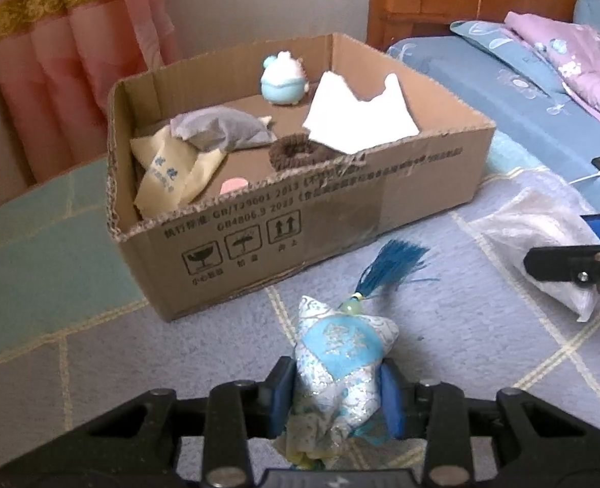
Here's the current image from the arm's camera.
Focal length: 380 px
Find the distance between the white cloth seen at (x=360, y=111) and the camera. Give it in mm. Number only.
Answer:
311
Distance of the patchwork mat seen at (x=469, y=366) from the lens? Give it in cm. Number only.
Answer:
19.4
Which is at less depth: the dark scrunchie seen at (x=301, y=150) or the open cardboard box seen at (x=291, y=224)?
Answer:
open cardboard box
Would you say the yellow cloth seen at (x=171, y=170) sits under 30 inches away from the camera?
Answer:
Yes
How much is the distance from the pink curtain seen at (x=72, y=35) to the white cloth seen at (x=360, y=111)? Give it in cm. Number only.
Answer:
48.4
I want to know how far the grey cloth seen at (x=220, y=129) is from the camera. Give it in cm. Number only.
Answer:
29.5
